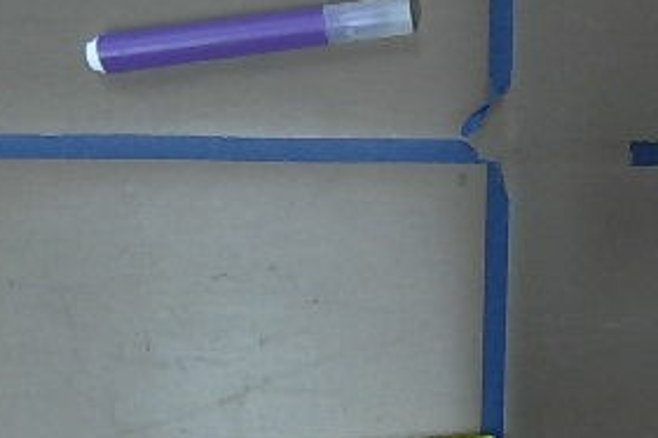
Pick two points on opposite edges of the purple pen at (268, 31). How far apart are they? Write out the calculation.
Actual size ≈ 13.2 cm
Edge pixels: (88, 55), (411, 13)
Size in the image = sqrt((411 - 88)^2 + (55 - 13)^2) = 326 px
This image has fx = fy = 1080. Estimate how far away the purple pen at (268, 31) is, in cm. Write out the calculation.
Depth = focal length * actual size / size in the image = 1080 * 13.2 / 326 = 43.7 cm
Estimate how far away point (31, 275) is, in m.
0.46
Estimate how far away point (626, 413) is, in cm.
47.9
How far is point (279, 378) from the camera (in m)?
0.47
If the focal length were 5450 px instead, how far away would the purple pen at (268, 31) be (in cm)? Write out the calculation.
Depth = focal length * actual size / size in the image = 5450 * 13.2 / 326 = 220.7 cm
